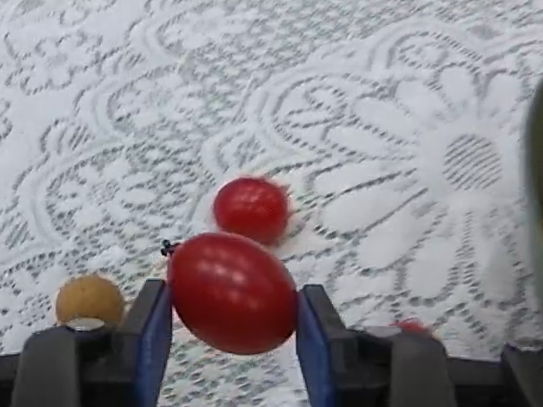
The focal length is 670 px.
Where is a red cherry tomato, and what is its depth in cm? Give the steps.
Pixel: (233, 295)
Opposite edges: (232, 233), (232, 352)
Span in pixels = 352 - 233 = 119 px
Real span ~ 2.6 cm
Depth = focal length * real span / span in pixels = 670 * 2.6 / 119 = 14.6 cm
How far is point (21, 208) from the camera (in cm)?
33.3
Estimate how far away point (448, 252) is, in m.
0.268
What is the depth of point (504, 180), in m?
0.292
